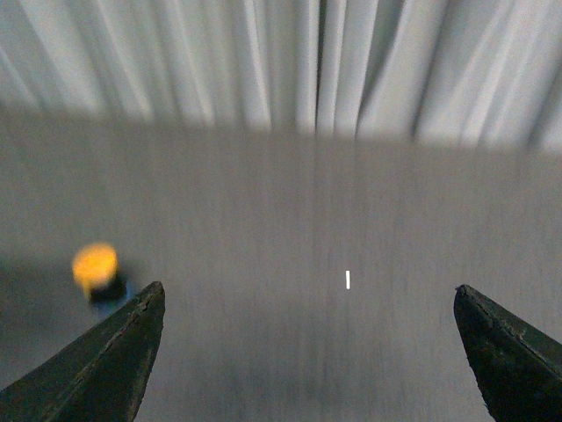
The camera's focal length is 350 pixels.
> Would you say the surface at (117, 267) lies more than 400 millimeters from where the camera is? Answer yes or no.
no
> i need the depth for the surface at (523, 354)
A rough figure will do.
about 73 millimeters
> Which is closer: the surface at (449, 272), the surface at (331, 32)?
the surface at (449, 272)
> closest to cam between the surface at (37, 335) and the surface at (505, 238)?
the surface at (37, 335)
